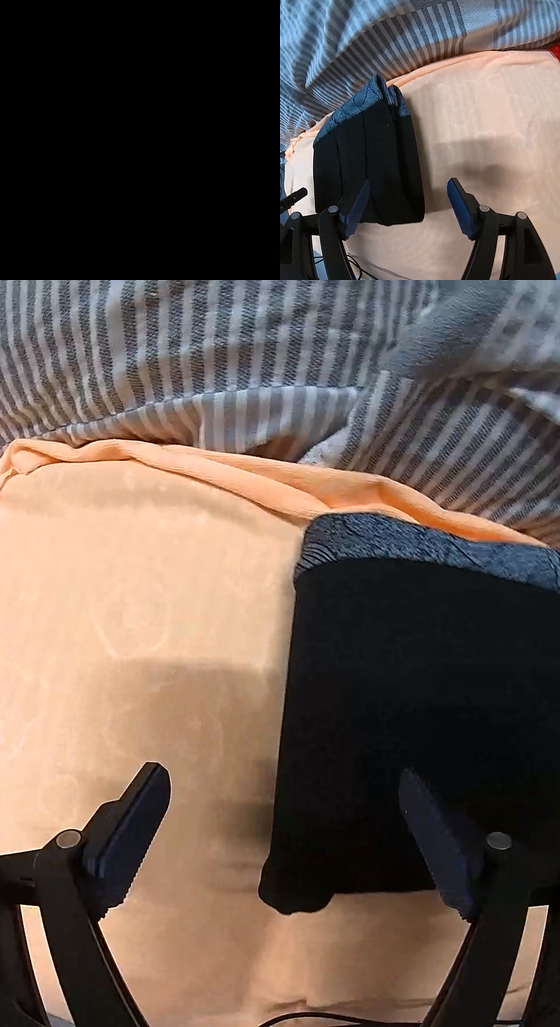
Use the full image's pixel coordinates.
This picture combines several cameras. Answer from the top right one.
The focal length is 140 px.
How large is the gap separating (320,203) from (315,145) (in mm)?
128

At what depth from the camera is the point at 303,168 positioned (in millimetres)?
348

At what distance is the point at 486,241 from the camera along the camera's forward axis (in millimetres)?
50

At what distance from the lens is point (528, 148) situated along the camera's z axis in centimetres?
15.1

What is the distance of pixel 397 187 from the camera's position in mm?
143

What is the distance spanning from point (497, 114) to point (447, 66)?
0.115m

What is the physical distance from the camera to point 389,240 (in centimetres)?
19.1

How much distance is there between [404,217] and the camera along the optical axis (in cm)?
13.5

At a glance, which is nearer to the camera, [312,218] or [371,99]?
[312,218]

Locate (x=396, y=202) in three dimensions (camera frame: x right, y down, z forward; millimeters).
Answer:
(-25, 67, 139)

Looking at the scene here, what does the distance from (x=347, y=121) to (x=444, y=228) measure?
21.6 cm

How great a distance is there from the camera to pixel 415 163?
165 mm

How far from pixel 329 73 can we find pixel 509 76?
305 mm

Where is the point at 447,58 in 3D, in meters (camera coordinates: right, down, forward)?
(0.050, -0.144, 0.217)

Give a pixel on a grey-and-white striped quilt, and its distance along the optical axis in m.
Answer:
(366, 41), 0.153 m

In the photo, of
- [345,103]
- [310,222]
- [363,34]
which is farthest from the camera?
[345,103]

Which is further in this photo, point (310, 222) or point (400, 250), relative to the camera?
point (400, 250)

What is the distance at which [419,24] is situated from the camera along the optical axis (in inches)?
5.50
